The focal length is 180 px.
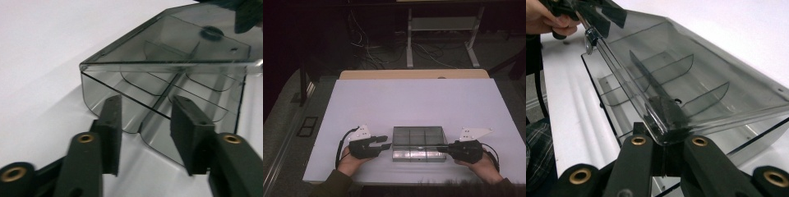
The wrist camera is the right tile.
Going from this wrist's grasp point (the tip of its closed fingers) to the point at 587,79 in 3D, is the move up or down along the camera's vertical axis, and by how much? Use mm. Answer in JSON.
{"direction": "up", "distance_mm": 34}

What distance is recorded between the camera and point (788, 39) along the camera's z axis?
10.16 inches

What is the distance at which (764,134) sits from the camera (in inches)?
4.83

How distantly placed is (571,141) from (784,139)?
20.2cm

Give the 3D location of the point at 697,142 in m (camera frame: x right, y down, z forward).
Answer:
(0.015, 0.017, 0.070)

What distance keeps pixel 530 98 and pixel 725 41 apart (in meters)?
1.381

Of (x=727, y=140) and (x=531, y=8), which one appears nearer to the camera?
(x=727, y=140)

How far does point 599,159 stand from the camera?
0.166 metres

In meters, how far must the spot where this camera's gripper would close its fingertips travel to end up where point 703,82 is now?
0.116

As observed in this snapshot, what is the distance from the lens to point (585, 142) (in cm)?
18.0

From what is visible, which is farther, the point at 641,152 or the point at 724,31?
the point at 724,31

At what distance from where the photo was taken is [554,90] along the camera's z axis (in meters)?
0.238

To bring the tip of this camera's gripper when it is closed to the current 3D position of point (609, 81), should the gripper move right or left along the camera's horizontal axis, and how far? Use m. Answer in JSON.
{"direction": "left", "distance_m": 0.064}

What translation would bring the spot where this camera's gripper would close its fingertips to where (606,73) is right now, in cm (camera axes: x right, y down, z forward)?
(-7.1, -4.2, 13.8)

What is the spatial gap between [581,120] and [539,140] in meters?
0.151

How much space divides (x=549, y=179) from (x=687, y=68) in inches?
10.53

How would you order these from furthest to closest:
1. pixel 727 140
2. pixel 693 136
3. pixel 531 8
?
pixel 531 8, pixel 727 140, pixel 693 136

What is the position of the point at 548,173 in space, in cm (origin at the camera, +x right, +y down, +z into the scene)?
(-17.3, 12.0, 26.8)

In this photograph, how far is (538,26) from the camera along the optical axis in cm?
28.0

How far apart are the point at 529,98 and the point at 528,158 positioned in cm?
120.9

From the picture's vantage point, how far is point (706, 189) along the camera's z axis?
0.051 m

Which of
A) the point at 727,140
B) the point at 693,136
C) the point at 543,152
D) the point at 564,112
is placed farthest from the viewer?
the point at 543,152

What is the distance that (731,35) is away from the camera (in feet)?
0.924

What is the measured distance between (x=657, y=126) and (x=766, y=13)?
1.092 ft

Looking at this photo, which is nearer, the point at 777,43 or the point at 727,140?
the point at 727,140

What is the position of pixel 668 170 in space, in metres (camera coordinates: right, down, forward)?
(0.004, 0.030, 0.074)

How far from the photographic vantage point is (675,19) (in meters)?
0.339
